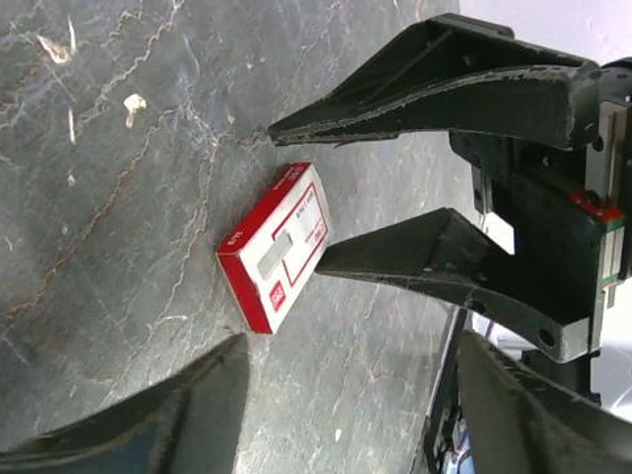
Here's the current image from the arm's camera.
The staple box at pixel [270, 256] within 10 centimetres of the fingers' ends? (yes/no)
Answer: Yes.
